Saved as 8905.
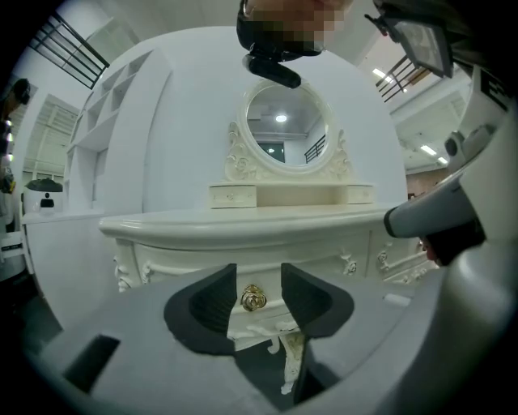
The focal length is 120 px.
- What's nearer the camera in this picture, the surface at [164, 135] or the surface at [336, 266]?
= surface at [336, 266]
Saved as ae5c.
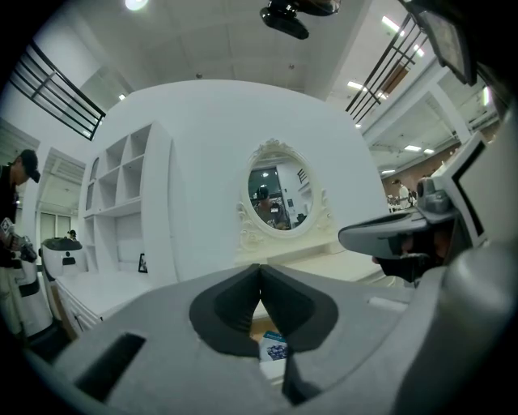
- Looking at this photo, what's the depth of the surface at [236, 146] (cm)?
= 88.7
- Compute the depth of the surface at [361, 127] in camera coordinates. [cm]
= 106.3
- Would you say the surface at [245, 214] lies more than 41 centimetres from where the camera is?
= yes
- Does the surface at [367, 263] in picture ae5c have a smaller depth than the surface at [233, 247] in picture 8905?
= no
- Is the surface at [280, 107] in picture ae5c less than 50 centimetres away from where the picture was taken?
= no
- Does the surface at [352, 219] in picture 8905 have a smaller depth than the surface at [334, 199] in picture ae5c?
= yes
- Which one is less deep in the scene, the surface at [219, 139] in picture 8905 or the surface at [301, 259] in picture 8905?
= surface at [301, 259] in picture 8905
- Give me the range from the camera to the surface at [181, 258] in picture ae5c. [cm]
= 74.7
